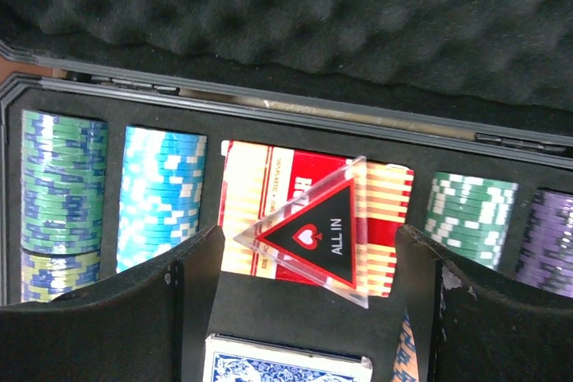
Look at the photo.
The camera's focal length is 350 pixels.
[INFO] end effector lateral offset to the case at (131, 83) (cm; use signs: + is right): -9
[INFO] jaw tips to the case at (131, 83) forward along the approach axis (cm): 6
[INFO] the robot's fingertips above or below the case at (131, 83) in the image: below
